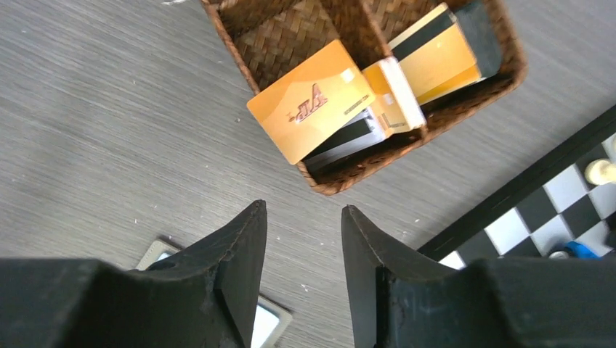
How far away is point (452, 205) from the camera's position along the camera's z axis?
334 millimetres

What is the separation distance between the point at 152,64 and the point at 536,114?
384 mm

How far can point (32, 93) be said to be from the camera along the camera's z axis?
269mm

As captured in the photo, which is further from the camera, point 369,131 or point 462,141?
point 462,141

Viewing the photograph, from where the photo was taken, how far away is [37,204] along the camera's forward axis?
0.929 feet

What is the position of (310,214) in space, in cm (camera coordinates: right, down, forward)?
(0.1, 4.0, 31.6)

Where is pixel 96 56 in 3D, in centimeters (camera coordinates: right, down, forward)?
(-18.6, -10.3, 27.0)

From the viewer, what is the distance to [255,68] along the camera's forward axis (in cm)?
28.6

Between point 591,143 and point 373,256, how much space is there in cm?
35.2

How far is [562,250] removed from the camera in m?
0.309

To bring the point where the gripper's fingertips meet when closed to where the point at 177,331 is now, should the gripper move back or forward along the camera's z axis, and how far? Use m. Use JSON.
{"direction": "back", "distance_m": 0.093}

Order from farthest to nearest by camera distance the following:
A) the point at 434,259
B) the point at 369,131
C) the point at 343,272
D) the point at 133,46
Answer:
1. the point at 343,272
2. the point at 434,259
3. the point at 133,46
4. the point at 369,131

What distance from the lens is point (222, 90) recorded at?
0.287 m

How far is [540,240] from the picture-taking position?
309mm

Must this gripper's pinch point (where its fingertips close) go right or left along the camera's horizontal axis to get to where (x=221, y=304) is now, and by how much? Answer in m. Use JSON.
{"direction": "left", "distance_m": 0.018}

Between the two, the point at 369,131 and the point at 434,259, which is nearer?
the point at 369,131

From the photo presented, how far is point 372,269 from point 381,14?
28.1 centimetres

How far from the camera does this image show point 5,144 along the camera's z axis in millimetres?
272

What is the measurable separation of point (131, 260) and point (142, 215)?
0.154 ft

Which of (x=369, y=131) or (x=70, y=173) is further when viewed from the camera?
(x=70, y=173)

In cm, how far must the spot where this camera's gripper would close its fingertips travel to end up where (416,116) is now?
12.5

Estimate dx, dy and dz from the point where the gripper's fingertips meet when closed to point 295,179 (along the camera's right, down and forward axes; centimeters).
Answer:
(-1.1, -1.3, 15.9)

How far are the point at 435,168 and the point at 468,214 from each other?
6.3 cm

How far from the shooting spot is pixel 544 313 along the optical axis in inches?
1.25

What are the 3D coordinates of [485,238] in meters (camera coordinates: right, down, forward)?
(0.171, 0.061, 0.303)

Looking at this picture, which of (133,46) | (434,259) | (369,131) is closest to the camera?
(369,131)

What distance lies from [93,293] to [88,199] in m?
0.311
